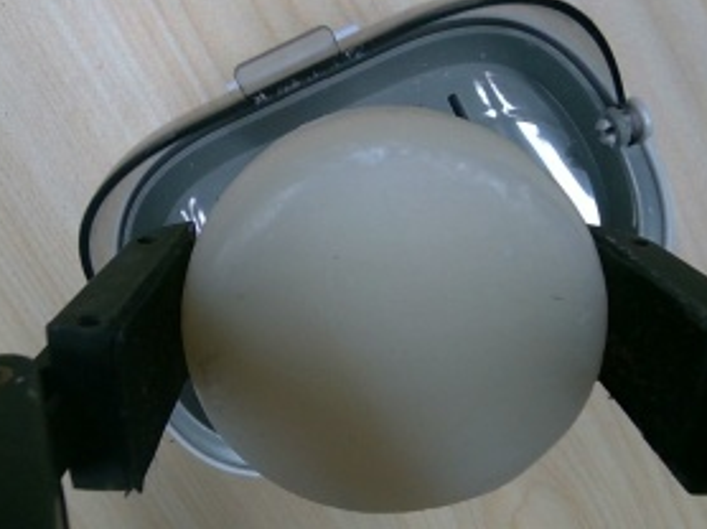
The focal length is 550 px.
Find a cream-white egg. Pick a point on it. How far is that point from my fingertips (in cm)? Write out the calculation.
Where the fingertips would meet: pixel (378, 266), depth ≈ 11.2 cm
Cream-white egg: pixel (395, 301), depth ≈ 7.7 cm
Ahead = object depth - fingertip depth = 7.7 - 11.2 = -3.5 cm
Right of the fingertips ≈ 0.0 cm
Down from the fingertips ≈ 0.2 cm
Straight-line distance = sqrt(ahead^2 + right^2 + down^2) = sqrt((-3.5)^2 + 0.0^2 + 0.2^2) = 3.5 cm
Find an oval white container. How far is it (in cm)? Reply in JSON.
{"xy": [563, 52], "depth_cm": 14.6}
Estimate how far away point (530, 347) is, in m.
0.080
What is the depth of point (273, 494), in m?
0.193
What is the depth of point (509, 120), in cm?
15.3
